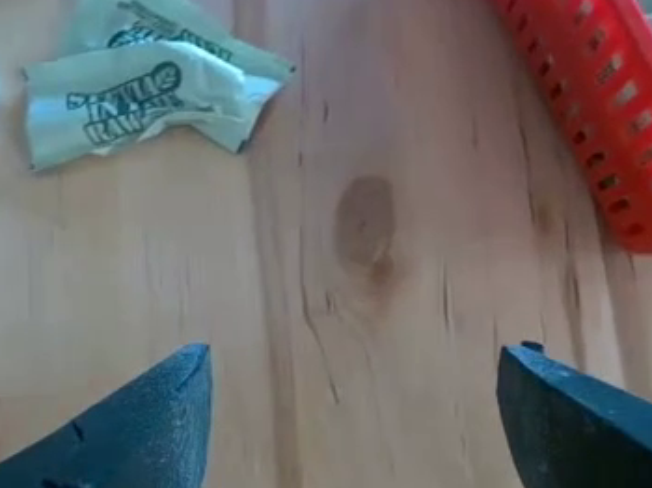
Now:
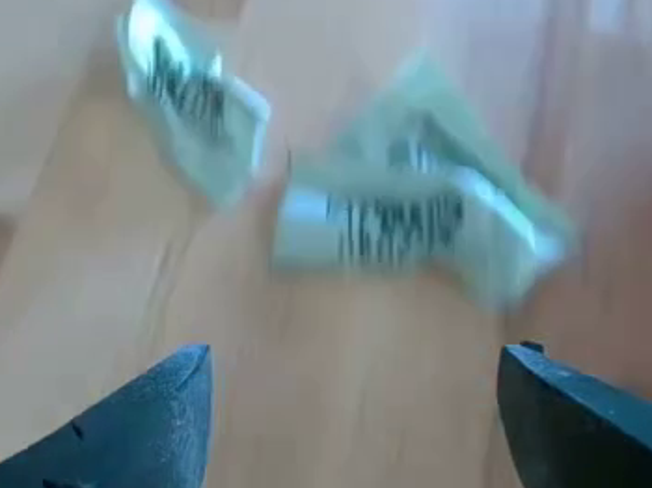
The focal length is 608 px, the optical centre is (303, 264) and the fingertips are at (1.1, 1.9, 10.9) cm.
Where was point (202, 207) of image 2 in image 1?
out of view
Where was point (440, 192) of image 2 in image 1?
[161, 67]
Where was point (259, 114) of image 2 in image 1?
out of view
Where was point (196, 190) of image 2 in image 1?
out of view
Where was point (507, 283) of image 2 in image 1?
[239, 126]
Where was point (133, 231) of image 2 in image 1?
out of view
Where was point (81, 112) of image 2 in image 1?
out of view
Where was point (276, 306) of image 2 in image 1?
[46, 205]
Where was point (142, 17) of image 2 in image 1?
out of view
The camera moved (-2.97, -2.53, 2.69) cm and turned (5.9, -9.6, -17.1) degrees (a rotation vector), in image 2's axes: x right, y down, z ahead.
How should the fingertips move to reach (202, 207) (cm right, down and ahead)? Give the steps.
Same point in image 1: out of view, so can't triangulate
Depth by eye ≈ 15.9 cm
Right of the camera = (x - centre x) × depth / focal length = (202 - 303) × 15.9 / 608 = -2.6 cm
Down from the camera = (y - centre y) × depth / focal length = (207 - 264) × 15.9 / 608 = -1.5 cm
From the fingertips = (right, down, depth) - fingertips = (-2.6, -1.5, 15.9) - (1.1, 1.9, 10.9) = (-3.7, -3.4, 5.0) cm
Would the fingertips close on that exact spot? no
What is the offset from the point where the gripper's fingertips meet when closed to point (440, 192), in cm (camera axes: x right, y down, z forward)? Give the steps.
Same point in image 1: (161, 67)
Lens distortion: small
With the camera's turn undone = (161, 67) rotated by (-5.9, 9.6, 17.1) degrees = (318, 120)
Disparity in x = 318 - 440 = -122 px
Pixels from centre = 318 - 303 = 15 px
Depth = (focal length × move right - pixels from centre × move ahead) / disparity = (608 × (-2.97) - 15 × 2.69) / (-122) = (-1805.76 - 40.35) / (-122) = -1846.11 / (-122) = 15.1 cm
Right of the camera = (x - centre x) × depth / focal length = (440 - 303) × 15.1 / 608 = 3.4 cm
Down from the camera = (y - centre y) × depth / focal length = (192 - 264) × 15.1 / 608 = -1.8 cm
From the fingertips = (right, down, depth) - fingertips = (3.4, -1.8, 15.1) - (1.1, 1.9, 10.9) = (2.3, -3.7, 4.2) cm
Would the fingertips close on that exact spot? no
